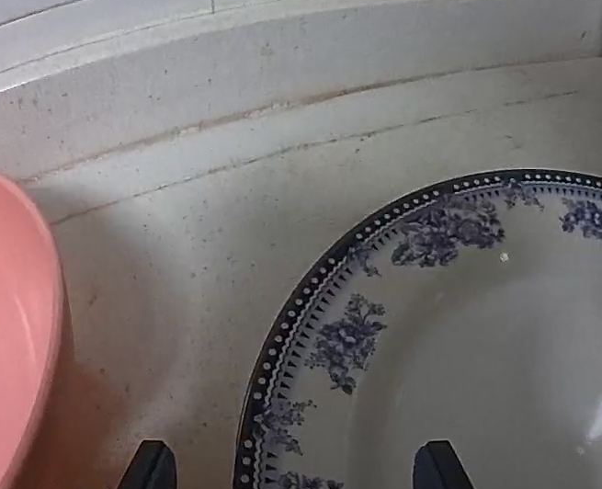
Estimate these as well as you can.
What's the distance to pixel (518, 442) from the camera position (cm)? 14.0 cm.
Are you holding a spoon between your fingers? No, I'm not.
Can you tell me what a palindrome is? A palindrome is a word or phrase that reads the same forwards and backwards, like 'level'.
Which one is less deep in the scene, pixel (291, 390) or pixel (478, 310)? Pixel (291, 390), it seems.
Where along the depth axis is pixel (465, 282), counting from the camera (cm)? Around 16.9 cm.
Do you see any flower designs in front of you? Yes, there are.
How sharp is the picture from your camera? Somewhat soft and grainy
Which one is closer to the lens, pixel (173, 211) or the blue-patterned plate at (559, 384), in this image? The blue-patterned plate at (559, 384) is the nearer one.
